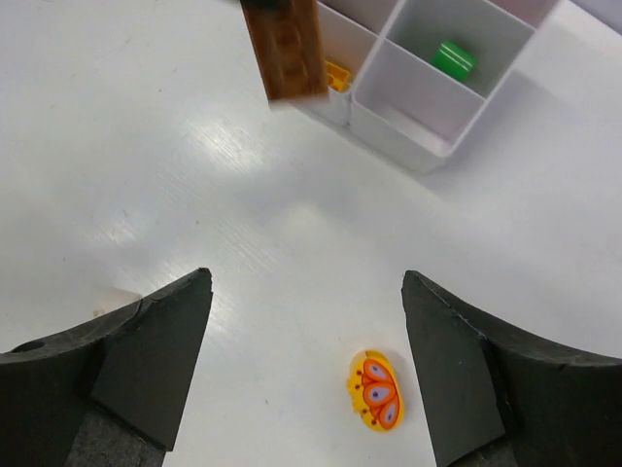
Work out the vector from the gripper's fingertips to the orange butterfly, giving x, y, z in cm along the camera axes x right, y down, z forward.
(5.1, 11.1, 17.5)

